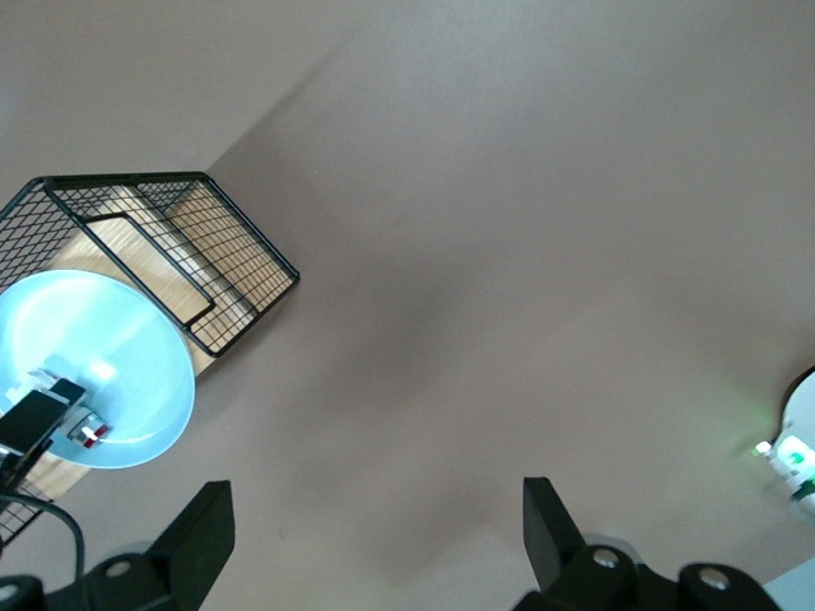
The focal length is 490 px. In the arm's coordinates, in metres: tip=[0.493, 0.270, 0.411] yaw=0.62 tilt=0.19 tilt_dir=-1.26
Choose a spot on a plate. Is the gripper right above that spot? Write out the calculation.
Plate: at (78, 325)
Where the gripper would land: (417, 253)
Gap right in the picture ≈ -0.282 m
Gap up in the picture ≈ -0.027 m
Picture right, in the arm's axes = (cos(yaw), sin(yaw)) = (cos(0.62), sin(0.62)) = (0.814, 0.581)
Picture up, in the arm's axes = (-sin(yaw), cos(yaw)) = (-0.581, 0.814)
Move = gap right × picture right + gap up × picture up = -0.282 × (0.814, 0.581) + (-0.027) × (-0.581, 0.814) = (-0.214, -0.186) m
New position = tip + move = (0.493, 0.270) + (-0.214, -0.186) = (0.279, 0.084) m
Distance to move = √((-0.214)² + (-0.186)²) = 0.284 m
Lined up (within 0.02 m)? 0.284 ≥ 0.02, so no
